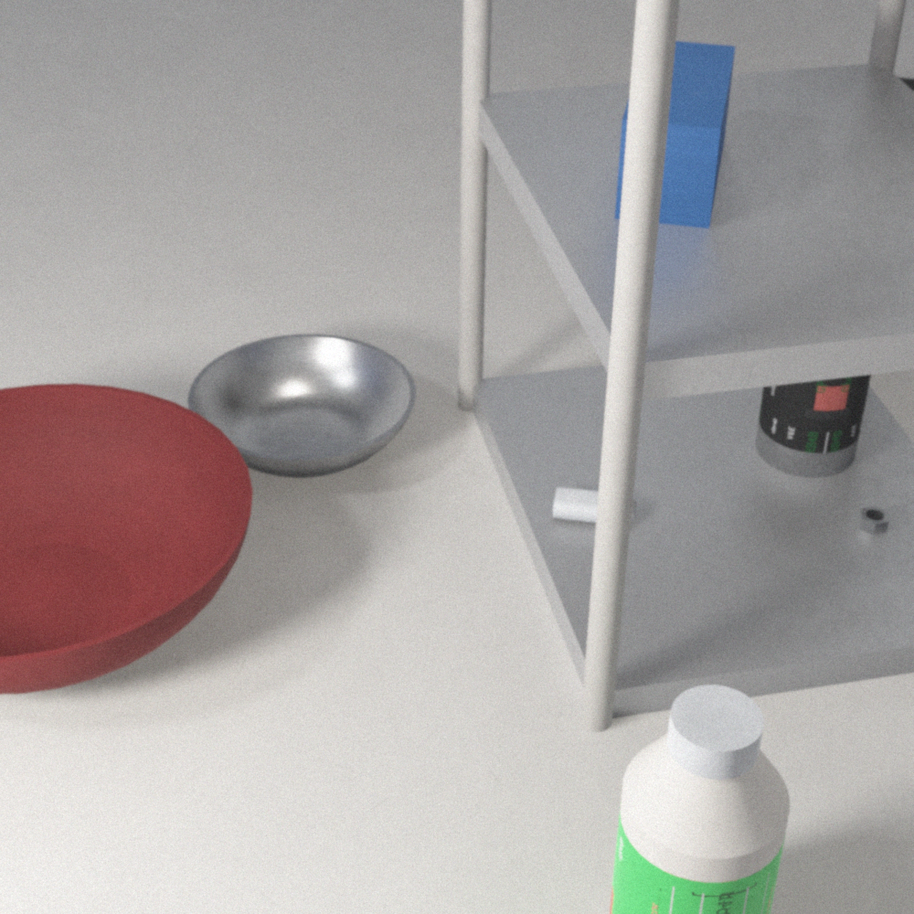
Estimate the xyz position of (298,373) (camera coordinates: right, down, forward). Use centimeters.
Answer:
(-8.6, -4.5, 87.6)

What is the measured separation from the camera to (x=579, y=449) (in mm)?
819

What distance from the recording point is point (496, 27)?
1.325 meters

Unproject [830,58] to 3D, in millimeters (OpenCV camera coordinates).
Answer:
(295, -315, 1281)

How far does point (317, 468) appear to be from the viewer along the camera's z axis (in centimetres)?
79.2

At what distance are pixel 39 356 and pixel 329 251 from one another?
0.199m

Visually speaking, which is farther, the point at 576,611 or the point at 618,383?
the point at 576,611

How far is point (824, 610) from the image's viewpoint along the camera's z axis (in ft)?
2.367

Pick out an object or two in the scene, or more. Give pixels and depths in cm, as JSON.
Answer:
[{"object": "nut", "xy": [874, 520], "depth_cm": 76.3}, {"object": "bottle", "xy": [701, 813], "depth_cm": 52.4}]

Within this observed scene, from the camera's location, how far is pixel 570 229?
665 millimetres

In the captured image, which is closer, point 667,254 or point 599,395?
point 667,254

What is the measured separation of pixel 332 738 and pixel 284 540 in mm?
134

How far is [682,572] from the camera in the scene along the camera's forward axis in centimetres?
74.1

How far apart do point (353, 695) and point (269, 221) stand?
0.439m

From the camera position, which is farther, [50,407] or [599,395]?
[599,395]

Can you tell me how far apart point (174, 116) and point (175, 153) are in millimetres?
61

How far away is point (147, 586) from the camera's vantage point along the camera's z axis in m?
0.747

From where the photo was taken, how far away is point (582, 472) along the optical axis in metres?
0.803
